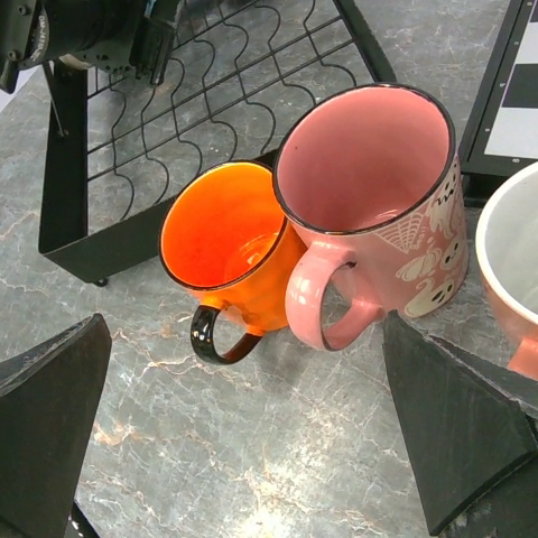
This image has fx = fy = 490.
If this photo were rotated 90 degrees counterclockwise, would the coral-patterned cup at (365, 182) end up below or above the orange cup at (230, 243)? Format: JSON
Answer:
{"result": "above"}
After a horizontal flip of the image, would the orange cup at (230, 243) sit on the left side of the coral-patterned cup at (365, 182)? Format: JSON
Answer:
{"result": "no"}
